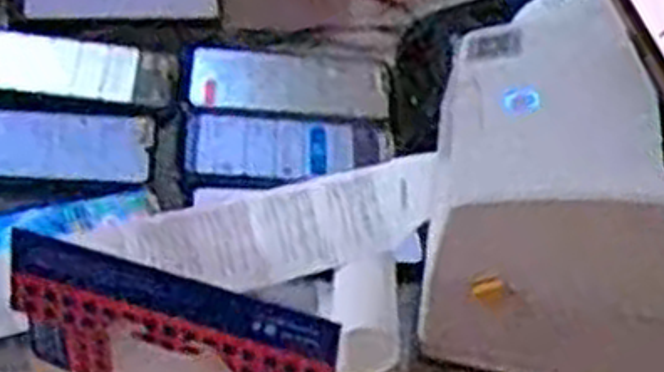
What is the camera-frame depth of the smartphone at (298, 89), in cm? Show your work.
Edges: (185, 77), (385, 90)
True size across the line of sight ≈ 15.4 cm
Size in the image = √((385 − 185)² + (90 − 77)²) = 200 px
Focal length ≈ 1260 px
Distance from the camera = focal length × true size ÷ size in the image = 1260 × 15.4 ÷ 200 = 97.0 cm
